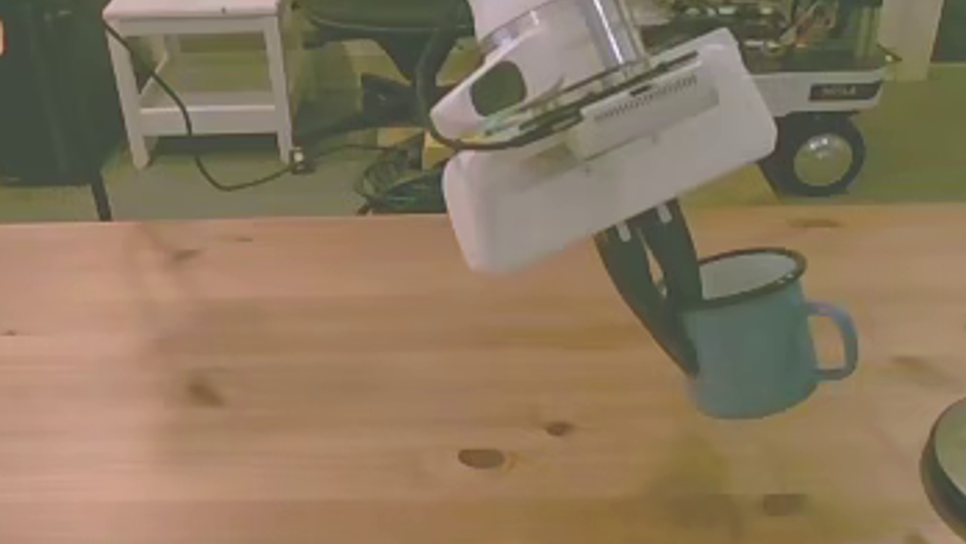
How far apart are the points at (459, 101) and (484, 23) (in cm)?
5.6
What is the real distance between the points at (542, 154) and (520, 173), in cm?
1.7
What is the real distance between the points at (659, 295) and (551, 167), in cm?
9.9
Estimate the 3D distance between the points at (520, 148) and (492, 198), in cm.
3.2
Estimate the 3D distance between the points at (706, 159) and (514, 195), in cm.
11.8
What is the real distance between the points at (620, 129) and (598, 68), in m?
0.047
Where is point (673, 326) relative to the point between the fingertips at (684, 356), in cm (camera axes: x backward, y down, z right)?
1.3, -1.9, -1.0
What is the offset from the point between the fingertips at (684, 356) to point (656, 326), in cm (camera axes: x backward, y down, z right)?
1.0, -1.8, -1.9
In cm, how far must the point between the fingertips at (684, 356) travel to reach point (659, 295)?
4.3
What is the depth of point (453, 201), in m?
0.607
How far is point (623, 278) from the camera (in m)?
0.640
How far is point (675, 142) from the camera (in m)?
0.629
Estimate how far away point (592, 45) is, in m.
0.591
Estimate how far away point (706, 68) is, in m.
0.633
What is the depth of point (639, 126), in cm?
62.7
